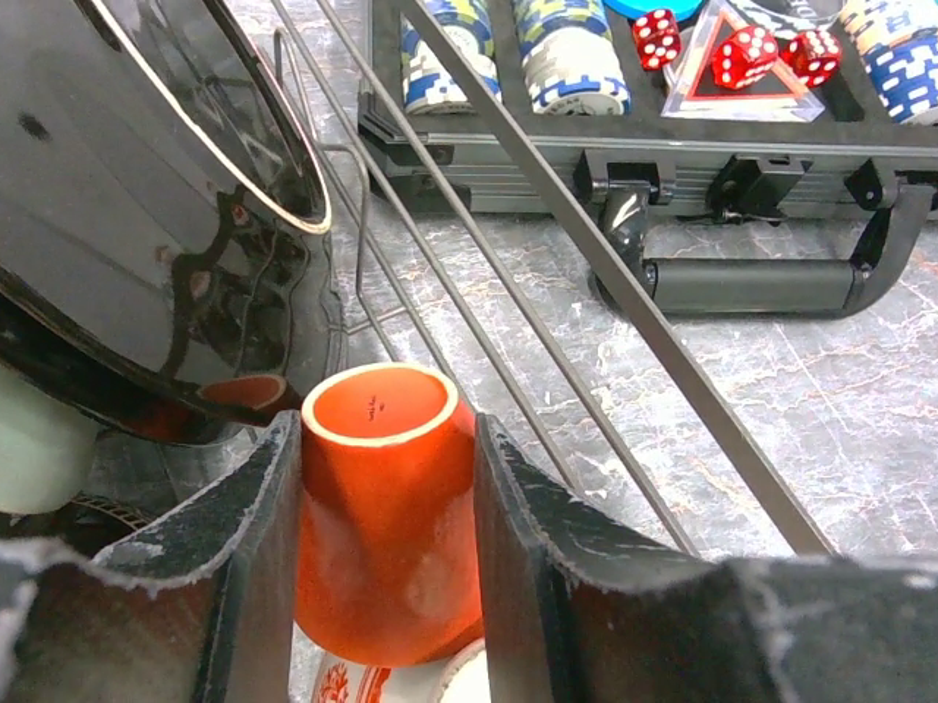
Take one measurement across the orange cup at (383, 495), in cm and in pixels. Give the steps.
True size ≈ 6.6 cm
Opposite edges: (377, 363), (391, 665)
Apparent size = √((391 − 377)² + (665 − 363)²) = 302 px
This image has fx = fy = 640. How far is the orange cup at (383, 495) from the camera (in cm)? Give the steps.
Depth = focal length × true size ÷ apparent size = 640 × 6.6 ÷ 302 = 14.0 cm
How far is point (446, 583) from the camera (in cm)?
13.3
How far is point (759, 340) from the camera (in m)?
0.281
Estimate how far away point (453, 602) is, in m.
0.135
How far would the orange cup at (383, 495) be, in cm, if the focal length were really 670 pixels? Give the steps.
Depth = focal length × true size ÷ apparent size = 670 × 6.6 ÷ 302 = 14.6 cm
